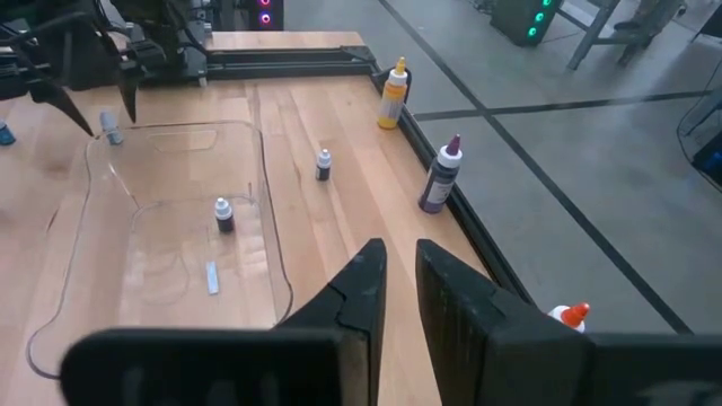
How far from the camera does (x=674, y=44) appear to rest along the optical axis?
3.540 metres

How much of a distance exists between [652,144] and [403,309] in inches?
106.11

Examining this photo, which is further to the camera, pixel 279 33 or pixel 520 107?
pixel 520 107

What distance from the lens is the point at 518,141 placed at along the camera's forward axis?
213.1 centimetres

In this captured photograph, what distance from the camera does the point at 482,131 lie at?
215.1 cm

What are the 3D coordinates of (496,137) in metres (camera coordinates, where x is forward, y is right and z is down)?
(2.136, 0.815, -0.383)

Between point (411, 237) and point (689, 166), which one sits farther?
point (689, 166)

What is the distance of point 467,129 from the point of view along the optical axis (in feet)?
7.052

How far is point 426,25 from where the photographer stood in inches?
124.24

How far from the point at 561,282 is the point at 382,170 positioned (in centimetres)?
129.5

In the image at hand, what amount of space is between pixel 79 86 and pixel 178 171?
0.144 meters

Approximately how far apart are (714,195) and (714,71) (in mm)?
1947

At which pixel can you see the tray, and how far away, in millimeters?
(271, 259), 420 millimeters

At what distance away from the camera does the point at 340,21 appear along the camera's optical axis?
2.925 meters

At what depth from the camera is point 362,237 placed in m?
0.459

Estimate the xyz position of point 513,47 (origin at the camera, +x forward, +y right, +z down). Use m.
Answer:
(3.064, 1.318, -1.307)

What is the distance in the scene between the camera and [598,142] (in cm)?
224.8

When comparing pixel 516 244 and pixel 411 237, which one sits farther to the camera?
pixel 516 244
